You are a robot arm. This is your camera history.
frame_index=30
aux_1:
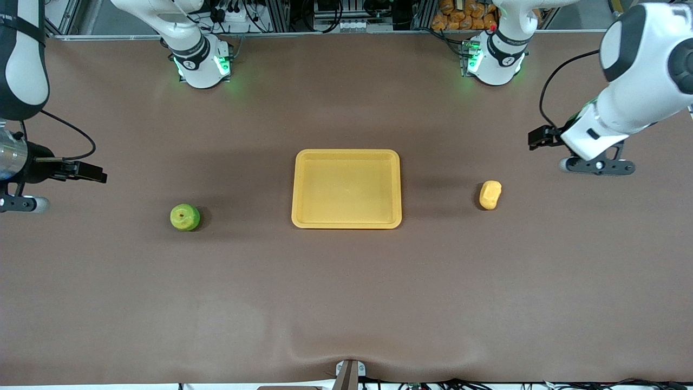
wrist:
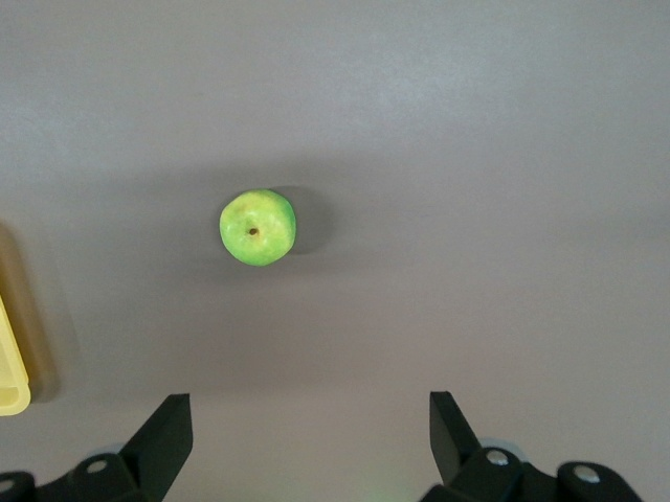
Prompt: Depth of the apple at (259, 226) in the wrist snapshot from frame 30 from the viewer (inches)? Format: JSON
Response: {"estimate_in": 16.1}

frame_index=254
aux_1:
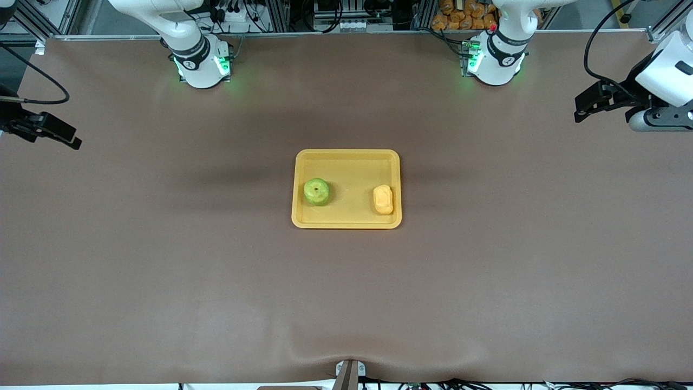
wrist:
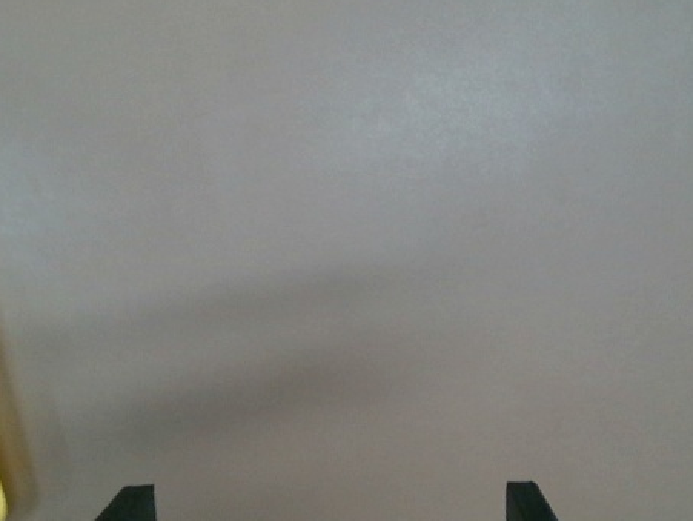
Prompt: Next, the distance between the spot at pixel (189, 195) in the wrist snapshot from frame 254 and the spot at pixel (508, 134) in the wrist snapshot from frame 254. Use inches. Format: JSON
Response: {"estimate_in": 12.3}

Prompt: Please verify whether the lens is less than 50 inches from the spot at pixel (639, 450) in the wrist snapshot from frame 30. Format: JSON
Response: {"estimate": true}

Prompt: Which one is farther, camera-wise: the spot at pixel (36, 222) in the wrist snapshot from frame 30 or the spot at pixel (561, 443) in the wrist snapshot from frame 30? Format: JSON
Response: {"estimate": "spot at pixel (561, 443) in the wrist snapshot from frame 30"}

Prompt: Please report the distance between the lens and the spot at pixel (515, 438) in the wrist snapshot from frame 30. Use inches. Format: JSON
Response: {"estimate_in": 22.3}

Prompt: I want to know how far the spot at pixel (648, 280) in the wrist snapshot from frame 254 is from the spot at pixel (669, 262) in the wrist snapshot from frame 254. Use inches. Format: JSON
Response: {"estimate_in": 1.0}

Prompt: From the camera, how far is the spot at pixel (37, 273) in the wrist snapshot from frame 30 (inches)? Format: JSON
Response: {"estimate_in": 19.6}

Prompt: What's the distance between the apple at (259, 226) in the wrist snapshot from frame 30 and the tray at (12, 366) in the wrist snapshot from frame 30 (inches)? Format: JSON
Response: {"estimate_in": 15.0}

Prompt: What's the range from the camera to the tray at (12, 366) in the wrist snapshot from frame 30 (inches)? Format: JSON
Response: {"estimate_in": 19.8}

